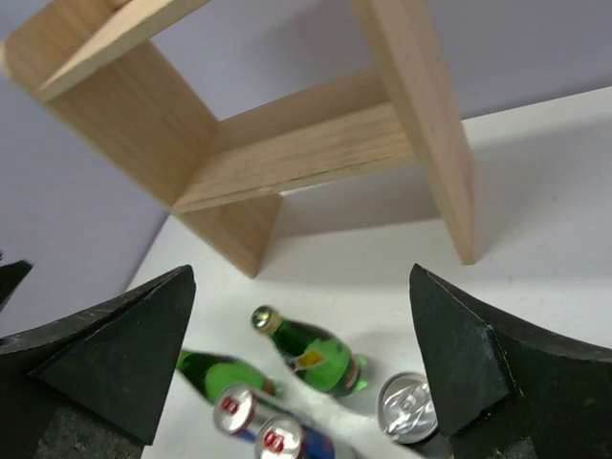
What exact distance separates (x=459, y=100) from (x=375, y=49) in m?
0.421

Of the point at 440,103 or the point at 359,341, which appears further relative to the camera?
the point at 359,341

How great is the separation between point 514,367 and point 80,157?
99.2 cm

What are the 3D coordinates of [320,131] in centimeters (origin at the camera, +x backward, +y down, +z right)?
(-46.2, -11.8, 0.8)

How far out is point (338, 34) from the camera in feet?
1.997

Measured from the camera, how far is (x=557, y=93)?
0.584m

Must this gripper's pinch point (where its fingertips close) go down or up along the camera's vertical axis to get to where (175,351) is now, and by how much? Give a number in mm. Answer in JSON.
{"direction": "down", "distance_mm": 24}

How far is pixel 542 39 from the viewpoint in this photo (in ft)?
1.745

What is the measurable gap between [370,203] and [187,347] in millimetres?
414

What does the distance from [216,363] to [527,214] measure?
0.441 meters

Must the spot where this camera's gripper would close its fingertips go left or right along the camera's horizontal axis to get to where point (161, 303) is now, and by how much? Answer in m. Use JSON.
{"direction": "left", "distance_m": 0.042}

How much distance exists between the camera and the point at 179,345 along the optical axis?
132mm

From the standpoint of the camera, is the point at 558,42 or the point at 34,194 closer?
the point at 558,42

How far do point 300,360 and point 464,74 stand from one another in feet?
1.666

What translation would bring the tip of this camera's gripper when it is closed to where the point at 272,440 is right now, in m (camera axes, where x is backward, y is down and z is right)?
(-0.203, 0.182, -0.034)

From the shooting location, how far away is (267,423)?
365 millimetres

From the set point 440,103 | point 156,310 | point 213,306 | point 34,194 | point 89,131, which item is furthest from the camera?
point 34,194

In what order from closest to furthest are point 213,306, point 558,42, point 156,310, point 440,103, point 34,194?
point 156,310
point 440,103
point 558,42
point 213,306
point 34,194

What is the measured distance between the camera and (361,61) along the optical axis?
0.636 meters

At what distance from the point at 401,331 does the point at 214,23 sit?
591mm

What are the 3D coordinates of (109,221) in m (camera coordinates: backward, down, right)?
(-0.901, -0.015, -0.492)

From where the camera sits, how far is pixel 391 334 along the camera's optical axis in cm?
49.5

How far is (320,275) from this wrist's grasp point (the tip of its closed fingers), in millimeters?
468

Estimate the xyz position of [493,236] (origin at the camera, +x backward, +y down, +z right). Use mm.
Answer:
(-500, 12, 239)

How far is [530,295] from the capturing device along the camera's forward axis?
0.434 metres

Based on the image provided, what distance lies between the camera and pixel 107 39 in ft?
1.175
